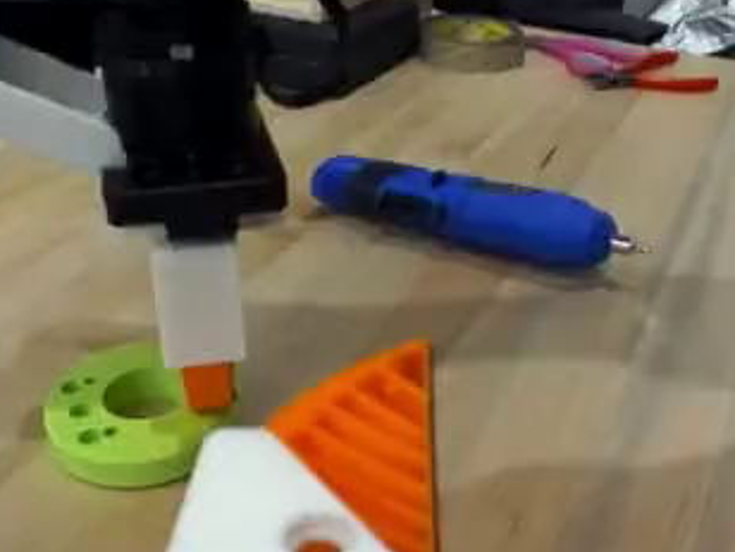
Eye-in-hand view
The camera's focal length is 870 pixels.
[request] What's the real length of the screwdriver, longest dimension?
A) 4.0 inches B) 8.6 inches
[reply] B
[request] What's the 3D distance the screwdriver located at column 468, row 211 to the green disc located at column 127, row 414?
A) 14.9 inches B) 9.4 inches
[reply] B
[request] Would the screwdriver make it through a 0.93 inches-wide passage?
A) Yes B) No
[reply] B
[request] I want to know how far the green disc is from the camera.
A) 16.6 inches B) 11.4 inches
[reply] A
